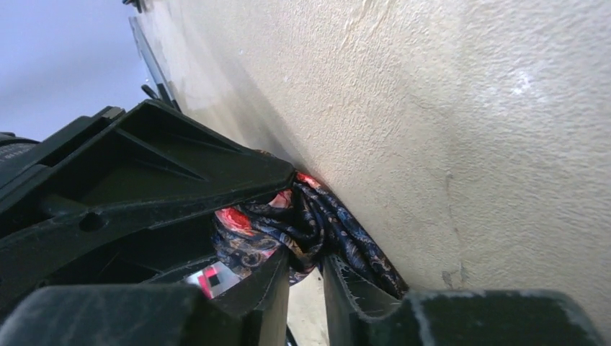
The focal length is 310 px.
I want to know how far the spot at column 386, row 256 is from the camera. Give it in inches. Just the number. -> 4.5
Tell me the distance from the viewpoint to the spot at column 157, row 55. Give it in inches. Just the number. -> 19.7
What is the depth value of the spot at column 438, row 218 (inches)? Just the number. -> 3.4
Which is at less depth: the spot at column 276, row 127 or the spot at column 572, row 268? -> spot at column 572, row 268
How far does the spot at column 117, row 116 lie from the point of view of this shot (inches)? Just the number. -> 5.9
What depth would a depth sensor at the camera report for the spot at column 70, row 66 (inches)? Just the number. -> 25.2
